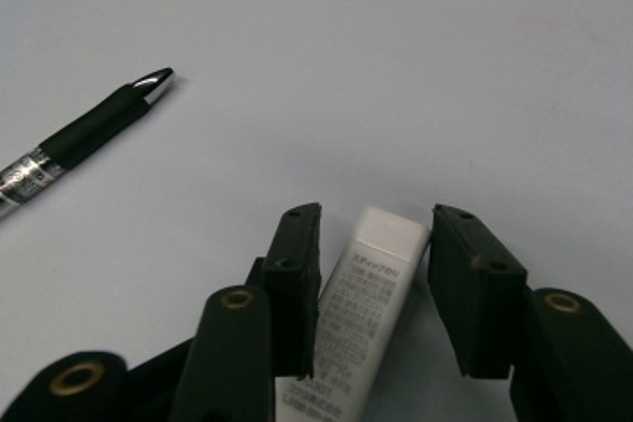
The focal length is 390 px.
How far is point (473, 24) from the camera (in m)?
0.16
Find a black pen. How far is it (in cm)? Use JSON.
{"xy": [36, 169], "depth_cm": 13.5}
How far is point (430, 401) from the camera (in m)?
0.10
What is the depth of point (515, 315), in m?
0.07
